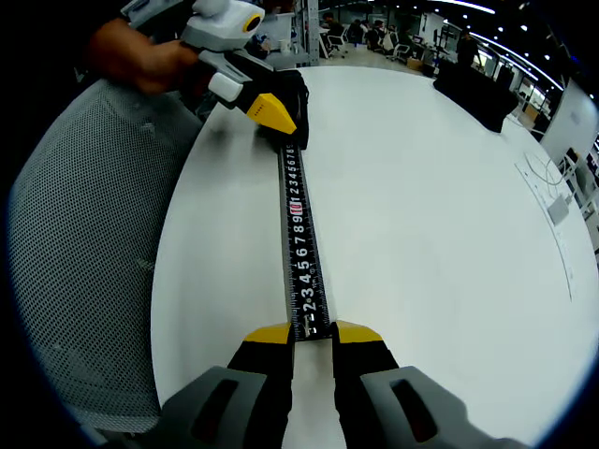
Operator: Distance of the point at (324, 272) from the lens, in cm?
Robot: 14.5 cm
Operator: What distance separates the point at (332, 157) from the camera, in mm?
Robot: 207 mm
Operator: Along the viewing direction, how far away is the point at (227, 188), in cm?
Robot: 19.3 cm
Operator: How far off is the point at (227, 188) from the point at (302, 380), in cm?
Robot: 18.7 cm
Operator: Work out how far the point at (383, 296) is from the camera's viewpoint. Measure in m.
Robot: 0.133 m
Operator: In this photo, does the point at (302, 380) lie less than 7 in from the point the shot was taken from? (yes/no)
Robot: yes
